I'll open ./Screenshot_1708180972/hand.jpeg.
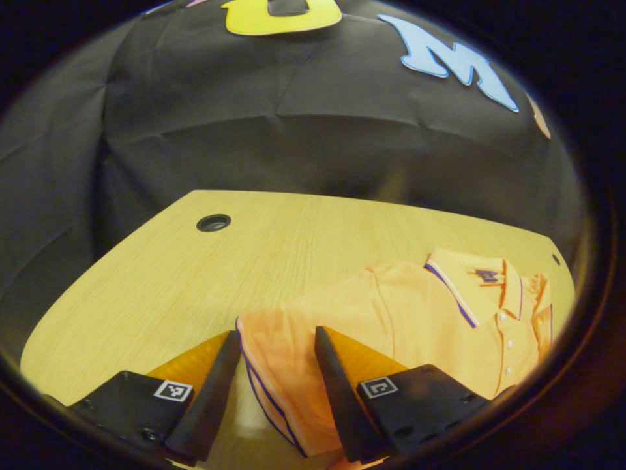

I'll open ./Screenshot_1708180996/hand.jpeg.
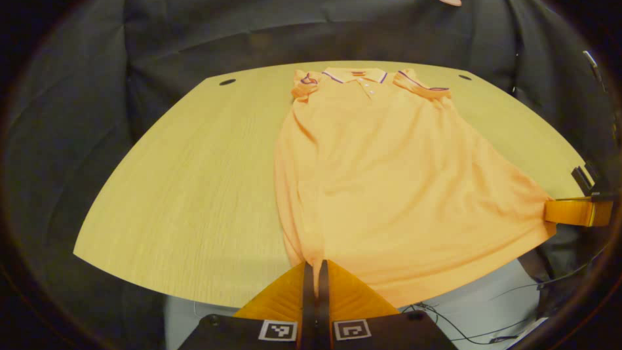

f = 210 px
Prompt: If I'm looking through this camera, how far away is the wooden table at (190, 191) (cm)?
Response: 25.8

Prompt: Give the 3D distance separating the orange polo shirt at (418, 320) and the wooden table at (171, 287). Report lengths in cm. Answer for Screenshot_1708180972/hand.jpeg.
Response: 25.4

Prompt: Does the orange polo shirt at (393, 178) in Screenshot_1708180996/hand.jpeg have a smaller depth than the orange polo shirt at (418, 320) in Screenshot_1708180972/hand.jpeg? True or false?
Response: False

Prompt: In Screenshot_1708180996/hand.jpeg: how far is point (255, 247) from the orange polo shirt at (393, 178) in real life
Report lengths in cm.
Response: 17.7

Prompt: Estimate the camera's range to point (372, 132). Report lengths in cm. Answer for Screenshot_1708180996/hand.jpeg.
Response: 31.0

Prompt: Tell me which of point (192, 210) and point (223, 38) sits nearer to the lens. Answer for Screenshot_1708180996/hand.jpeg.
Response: point (192, 210)

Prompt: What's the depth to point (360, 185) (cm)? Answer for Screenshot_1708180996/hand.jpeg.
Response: 23.5

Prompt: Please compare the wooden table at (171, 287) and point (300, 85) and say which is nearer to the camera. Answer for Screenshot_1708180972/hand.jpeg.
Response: wooden table at (171, 287)

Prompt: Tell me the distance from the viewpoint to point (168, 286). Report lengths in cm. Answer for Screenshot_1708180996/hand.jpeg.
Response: 15.3

